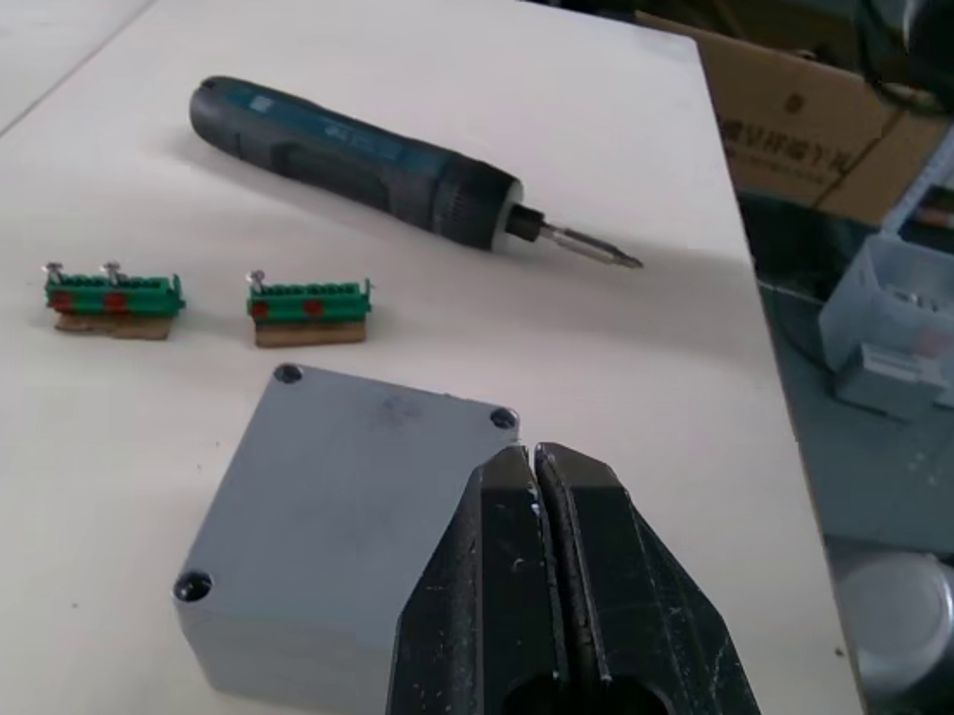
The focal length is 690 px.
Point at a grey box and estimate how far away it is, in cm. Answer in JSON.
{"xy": [346, 479], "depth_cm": 17.1}
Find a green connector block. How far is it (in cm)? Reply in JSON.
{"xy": [334, 301], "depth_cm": 26.9}
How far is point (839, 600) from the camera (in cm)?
23.7
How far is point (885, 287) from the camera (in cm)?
130.6
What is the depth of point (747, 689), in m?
0.061
